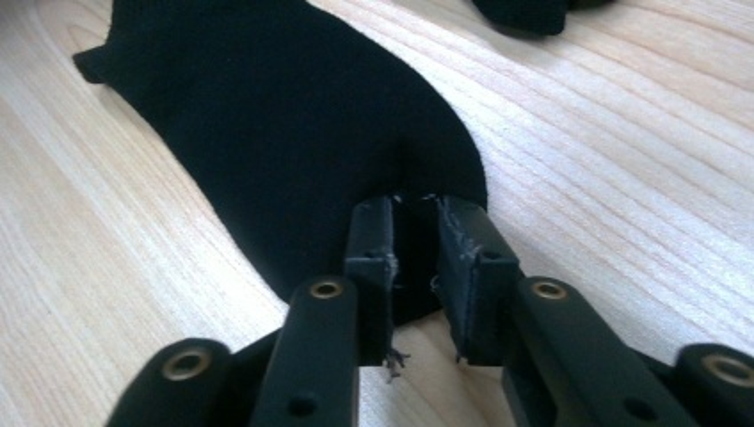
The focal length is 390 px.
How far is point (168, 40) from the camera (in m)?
0.162
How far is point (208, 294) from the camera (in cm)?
12.4
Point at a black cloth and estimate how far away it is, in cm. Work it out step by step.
Position in the image: (303, 123)
Endpoints: (202, 190), (370, 41)
Size in the image = √((370 - 202)² + (190 - 41)²) = 225 px
Actual size ≈ 7.8 cm
Depth = focal length · actual size / size in the image = 390 · 7.8 / 225 = 13.5 cm
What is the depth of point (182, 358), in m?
0.058
